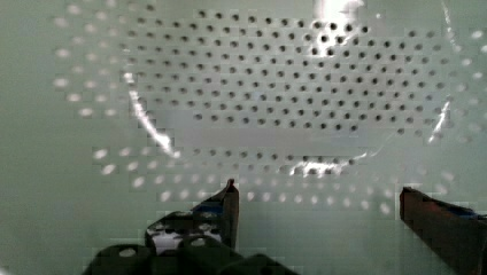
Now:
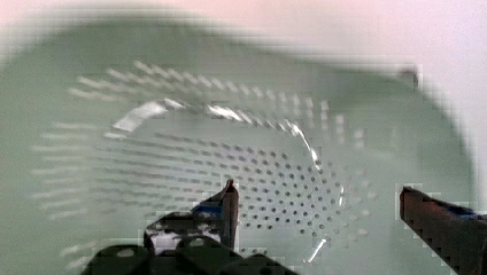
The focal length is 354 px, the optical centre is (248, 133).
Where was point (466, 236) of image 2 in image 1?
on the gripper
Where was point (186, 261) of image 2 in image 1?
on the gripper
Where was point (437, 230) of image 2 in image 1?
on the gripper
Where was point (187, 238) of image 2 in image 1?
on the gripper
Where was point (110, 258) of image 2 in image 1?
on the gripper
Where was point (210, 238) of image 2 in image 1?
on the gripper
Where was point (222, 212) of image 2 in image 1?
on the gripper
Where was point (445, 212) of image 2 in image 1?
on the gripper
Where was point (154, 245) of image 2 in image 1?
on the gripper
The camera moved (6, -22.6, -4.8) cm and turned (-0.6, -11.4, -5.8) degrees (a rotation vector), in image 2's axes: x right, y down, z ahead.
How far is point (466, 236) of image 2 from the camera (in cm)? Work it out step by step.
Match in image 1: it moves with the camera, so can't triangulate
Depth by eye ≈ 12.2 cm
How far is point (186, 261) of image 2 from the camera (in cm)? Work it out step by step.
Match in image 1: it moves with the camera, so can't triangulate
Depth by eye ≈ 9.9 cm
